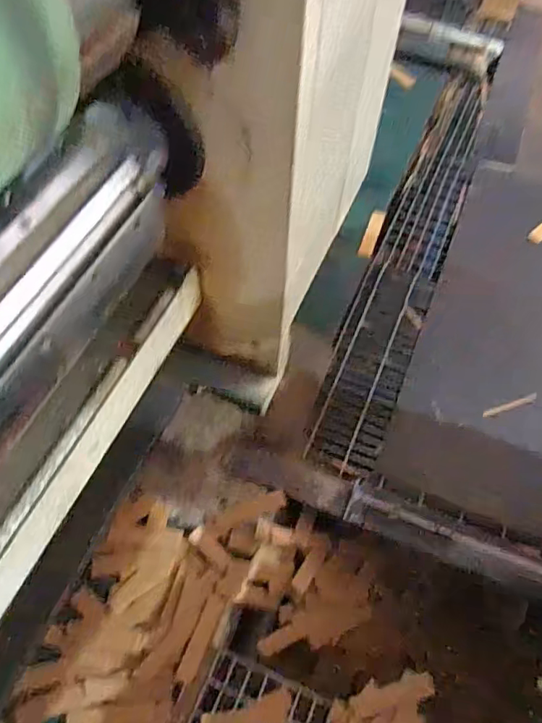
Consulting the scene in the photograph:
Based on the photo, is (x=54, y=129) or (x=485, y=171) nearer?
(x=54, y=129)

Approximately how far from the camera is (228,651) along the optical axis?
3.607 feet

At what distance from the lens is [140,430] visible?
121.8cm

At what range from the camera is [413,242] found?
5.398ft

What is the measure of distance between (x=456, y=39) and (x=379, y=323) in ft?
4.407

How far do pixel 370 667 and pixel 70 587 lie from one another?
66.0cm

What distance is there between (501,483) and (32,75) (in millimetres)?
1220

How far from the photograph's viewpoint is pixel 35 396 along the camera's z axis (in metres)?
0.604

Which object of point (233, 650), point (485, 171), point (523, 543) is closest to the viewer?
point (233, 650)

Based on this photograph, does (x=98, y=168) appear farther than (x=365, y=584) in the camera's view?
No

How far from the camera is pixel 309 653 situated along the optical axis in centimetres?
116.5

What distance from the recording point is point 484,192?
5.731 feet

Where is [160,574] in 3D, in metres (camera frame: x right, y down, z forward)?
(-0.233, 0.450, 1.124)

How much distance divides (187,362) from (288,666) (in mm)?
702

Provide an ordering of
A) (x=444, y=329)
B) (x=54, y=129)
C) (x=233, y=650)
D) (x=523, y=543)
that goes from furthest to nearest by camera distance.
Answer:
(x=444, y=329)
(x=523, y=543)
(x=233, y=650)
(x=54, y=129)

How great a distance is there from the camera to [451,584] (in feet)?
3.833

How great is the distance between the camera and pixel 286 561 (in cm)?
119.9

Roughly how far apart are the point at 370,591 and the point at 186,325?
28.49 inches

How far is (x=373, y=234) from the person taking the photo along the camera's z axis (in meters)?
1.647

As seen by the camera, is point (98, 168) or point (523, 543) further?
point (523, 543)

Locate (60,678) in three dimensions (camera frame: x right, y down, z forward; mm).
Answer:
(-403, 606, 1019)

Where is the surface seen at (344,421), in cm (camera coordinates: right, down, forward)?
(18.2, 15.0, 133.0)

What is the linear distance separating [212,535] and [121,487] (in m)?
0.230
